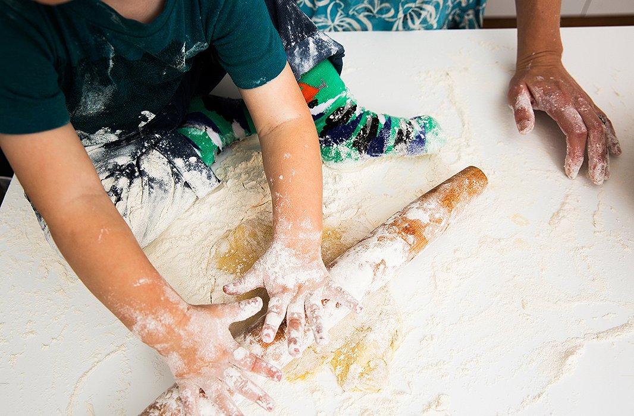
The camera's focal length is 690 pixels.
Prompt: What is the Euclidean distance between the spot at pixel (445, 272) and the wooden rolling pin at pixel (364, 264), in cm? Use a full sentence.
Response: The distance from the spot at pixel (445, 272) to the wooden rolling pin at pixel (364, 264) is 9.8 cm.

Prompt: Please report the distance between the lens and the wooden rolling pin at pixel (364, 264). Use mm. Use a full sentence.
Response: From the viewpoint of this photo, the wooden rolling pin at pixel (364, 264) is 666 mm away.

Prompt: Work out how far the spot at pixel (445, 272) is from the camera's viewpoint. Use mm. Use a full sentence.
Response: Along the camera's viewing axis, the spot at pixel (445, 272) is 712 mm out.

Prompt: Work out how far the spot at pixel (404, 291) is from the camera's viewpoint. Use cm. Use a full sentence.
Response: In camera coordinates, the spot at pixel (404, 291) has a depth of 70.0 cm.

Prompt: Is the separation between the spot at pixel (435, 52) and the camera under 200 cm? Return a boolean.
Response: True

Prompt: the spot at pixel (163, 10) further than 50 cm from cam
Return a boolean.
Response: True

